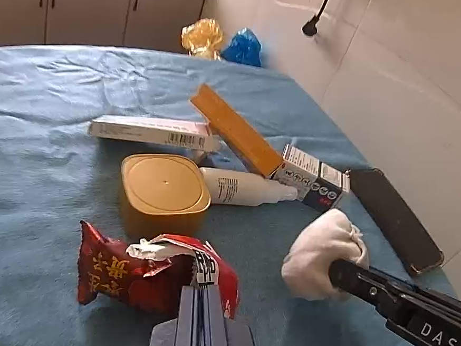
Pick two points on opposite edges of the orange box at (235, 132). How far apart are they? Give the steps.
Actual size: about 10.1 cm
Opposite edges: (196, 93), (274, 171)
Size in the image = sqrt((274 - 196)^2 + (171 - 93)^2) = 110 px
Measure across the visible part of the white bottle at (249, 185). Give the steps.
Actual size: about 2.9 cm
Opposite edges: (248, 206), (250, 173)
Size in the image = sqrt((250 - 248)^2 + (206 - 173)^2) = 33 px
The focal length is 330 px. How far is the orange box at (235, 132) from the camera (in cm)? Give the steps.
Distance from the camera = focal length * actual size / size in the image = 330 * 10.1 / 110 = 30.3 cm
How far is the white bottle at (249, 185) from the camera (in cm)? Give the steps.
Distance from the camera = focal length * actual size / size in the image = 330 * 2.9 / 33 = 29.0 cm
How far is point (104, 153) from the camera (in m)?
0.291
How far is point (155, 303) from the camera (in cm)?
16.9
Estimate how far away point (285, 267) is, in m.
0.226
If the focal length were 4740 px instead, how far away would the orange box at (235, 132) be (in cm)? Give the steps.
Distance from the camera = focal length * actual size / size in the image = 4740 * 10.1 / 110 = 435.2 cm
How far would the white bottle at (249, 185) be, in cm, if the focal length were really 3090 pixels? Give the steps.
Distance from the camera = focal length * actual size / size in the image = 3090 * 2.9 / 33 = 271.5 cm
